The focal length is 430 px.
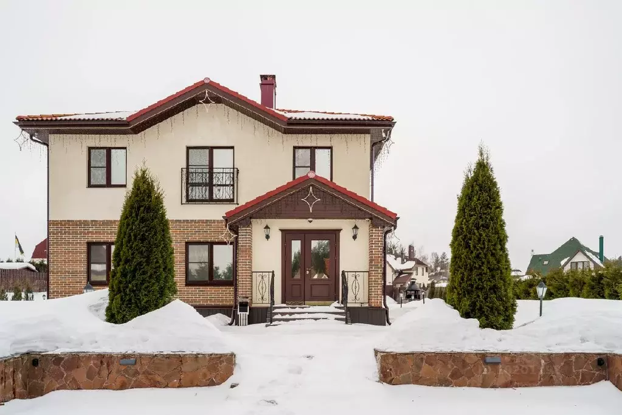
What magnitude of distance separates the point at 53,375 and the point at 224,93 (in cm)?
899

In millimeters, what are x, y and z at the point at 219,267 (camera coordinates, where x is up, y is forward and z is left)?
(-1869, 13352, 2864)

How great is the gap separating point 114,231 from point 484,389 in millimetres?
11250

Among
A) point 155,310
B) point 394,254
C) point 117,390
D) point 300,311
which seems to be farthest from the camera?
point 394,254

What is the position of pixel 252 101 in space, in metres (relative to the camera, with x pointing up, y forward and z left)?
(3.24, 13.13, 1.81)

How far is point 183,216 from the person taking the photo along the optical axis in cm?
1334

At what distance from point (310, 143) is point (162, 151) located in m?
4.68

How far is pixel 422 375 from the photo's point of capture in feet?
23.0

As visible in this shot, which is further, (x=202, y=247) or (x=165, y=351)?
(x=202, y=247)

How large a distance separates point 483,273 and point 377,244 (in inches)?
182

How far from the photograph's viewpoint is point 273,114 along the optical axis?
42.7ft

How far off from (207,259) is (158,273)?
15.2 ft

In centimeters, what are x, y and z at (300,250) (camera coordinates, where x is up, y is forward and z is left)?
(-129, 1291, 31)

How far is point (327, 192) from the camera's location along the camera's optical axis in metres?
11.6

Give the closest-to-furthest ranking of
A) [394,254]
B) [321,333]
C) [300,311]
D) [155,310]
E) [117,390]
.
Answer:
[117,390] → [155,310] → [321,333] → [300,311] → [394,254]

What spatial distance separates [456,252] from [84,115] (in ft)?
41.3

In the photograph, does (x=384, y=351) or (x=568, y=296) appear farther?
(x=568, y=296)

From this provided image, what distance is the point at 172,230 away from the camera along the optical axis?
13320mm

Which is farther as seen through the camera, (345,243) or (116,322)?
(345,243)

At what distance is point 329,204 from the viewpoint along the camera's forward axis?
11648mm

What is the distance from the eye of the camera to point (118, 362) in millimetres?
6953

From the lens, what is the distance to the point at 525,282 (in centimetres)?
1603

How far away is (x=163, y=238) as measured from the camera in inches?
357
